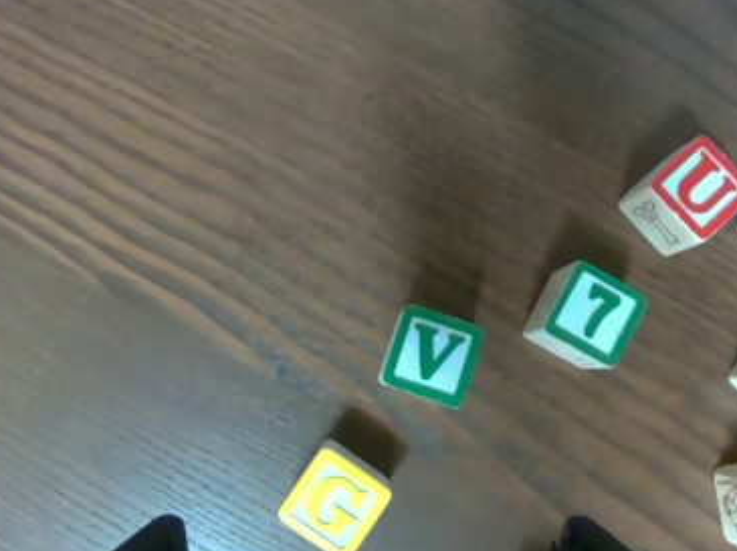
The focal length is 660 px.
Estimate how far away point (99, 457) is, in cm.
25.7
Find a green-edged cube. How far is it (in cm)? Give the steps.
Location: (435, 344)
Opposite edges: (390, 341), (474, 369)
Span in the image = √((474 − 390)² + (369 − 341)²) = 89 px
Actual span ≈ 3.1 cm
Distance = focal length × actual span / span in the image = 660 × 3.1 / 89 = 23.0 cm
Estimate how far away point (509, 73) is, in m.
0.272
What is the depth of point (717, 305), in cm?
26.7
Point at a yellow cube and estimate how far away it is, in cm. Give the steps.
Location: (342, 495)
Opposite edges: (311, 539), (363, 463)
Span in the image = √((363 − 311)² + (539 − 463)²) = 92 px
Actual span ≈ 3.2 cm
Distance = focal length × actual span / span in the image = 660 × 3.2 / 92 = 23.0 cm
